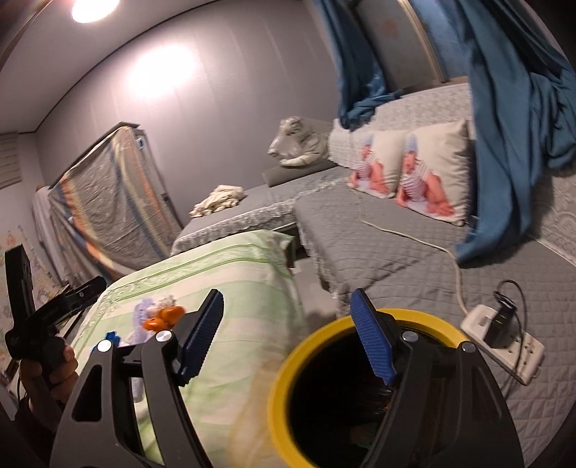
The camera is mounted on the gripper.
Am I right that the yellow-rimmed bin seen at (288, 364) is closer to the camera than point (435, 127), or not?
Yes

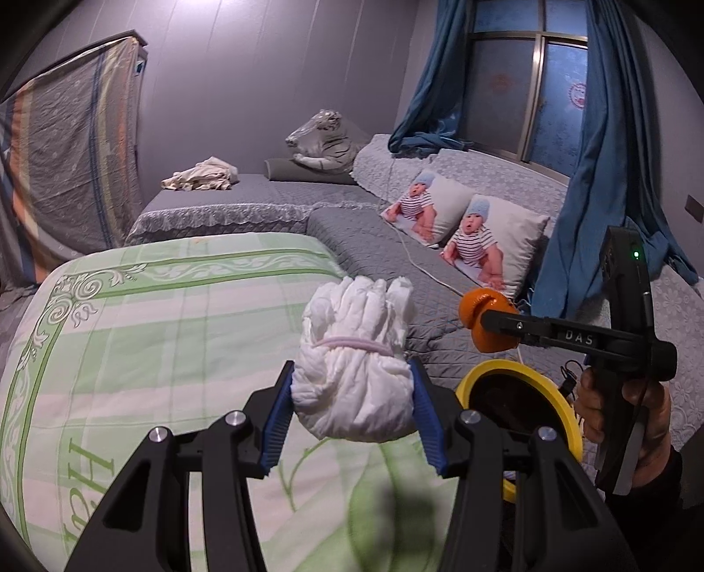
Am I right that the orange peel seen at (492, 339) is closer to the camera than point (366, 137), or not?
Yes

